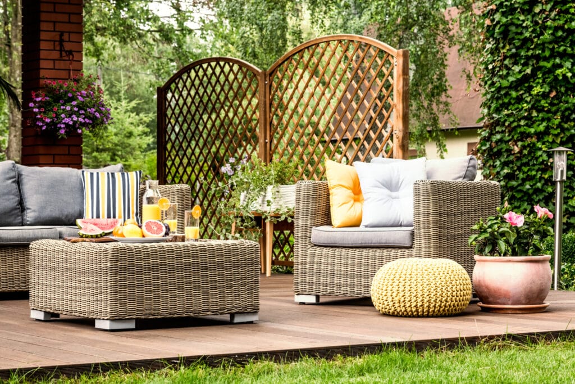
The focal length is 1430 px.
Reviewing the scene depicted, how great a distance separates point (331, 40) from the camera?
10.3 m

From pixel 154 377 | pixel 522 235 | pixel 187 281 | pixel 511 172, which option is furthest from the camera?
pixel 511 172

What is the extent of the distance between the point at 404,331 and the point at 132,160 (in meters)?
27.2

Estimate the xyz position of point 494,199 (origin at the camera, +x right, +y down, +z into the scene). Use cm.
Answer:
(104, 4, 712)

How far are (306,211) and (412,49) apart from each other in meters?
11.4

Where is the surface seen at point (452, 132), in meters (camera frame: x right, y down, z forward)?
(3.01, -1.08, 26.00)

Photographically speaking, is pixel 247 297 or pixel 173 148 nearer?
pixel 247 297

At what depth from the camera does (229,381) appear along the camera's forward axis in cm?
378

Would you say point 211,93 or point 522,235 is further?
point 211,93

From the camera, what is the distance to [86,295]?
17.7 ft

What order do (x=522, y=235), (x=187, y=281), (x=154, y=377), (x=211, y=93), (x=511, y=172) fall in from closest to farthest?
(x=154, y=377) → (x=187, y=281) → (x=522, y=235) → (x=511, y=172) → (x=211, y=93)

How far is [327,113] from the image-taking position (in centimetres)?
2574

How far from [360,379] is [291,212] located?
624cm

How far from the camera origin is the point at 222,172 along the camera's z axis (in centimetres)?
1214

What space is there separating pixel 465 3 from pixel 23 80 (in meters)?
8.46

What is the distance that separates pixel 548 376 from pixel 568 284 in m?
4.91

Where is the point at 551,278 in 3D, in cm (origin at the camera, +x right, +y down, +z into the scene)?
(119, 39, 642)

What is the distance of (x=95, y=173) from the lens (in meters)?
8.57

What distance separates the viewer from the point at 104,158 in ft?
104

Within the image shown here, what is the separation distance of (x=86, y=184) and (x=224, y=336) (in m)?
3.70

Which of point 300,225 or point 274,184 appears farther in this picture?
point 274,184

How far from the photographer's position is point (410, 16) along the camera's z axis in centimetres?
1808

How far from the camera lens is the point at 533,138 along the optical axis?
9227mm
